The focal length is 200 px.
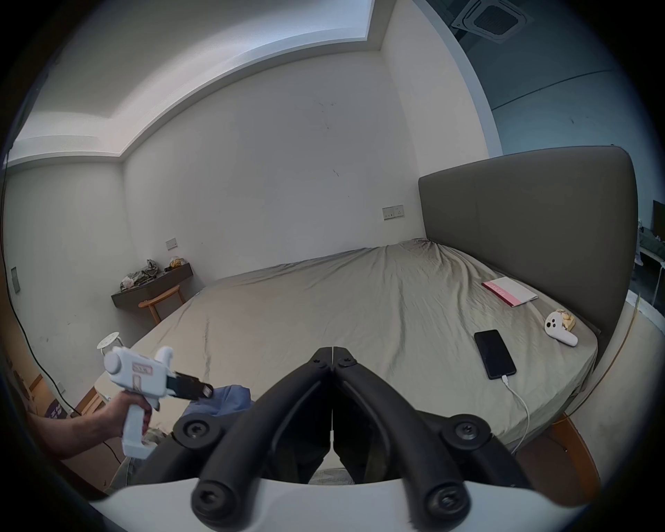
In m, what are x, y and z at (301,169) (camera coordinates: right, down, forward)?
(-0.251, -0.773, 1.430)

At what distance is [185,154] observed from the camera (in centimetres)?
136.8

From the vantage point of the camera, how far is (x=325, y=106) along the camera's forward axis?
1.258 metres

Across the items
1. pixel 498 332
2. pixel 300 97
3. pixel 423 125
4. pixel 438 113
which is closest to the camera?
pixel 498 332

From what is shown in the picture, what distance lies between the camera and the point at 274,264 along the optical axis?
65.72 inches

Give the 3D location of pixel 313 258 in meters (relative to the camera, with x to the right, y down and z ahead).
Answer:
(-0.163, -0.067, 1.641)

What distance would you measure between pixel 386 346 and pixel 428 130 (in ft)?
4.467

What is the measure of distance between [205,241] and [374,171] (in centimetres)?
164.0

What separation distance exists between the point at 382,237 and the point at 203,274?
1.758 m

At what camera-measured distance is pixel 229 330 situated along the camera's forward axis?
2.478 feet

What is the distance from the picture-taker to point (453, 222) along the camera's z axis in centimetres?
102.0

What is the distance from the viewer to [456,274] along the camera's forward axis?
80.0cm

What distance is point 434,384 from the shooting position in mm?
348

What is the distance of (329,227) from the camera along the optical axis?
1565mm

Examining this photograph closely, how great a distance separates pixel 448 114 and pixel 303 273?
135.8 centimetres

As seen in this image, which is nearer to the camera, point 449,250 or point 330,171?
point 449,250

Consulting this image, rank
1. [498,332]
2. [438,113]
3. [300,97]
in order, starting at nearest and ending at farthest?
[498,332] < [438,113] < [300,97]

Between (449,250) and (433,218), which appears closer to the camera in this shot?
(449,250)

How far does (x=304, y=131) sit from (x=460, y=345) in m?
1.680

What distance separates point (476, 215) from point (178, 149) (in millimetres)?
2514

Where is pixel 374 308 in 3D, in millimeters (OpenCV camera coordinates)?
(157, 156, 718)

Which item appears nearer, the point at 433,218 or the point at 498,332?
the point at 498,332

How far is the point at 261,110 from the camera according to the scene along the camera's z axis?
1.268 m
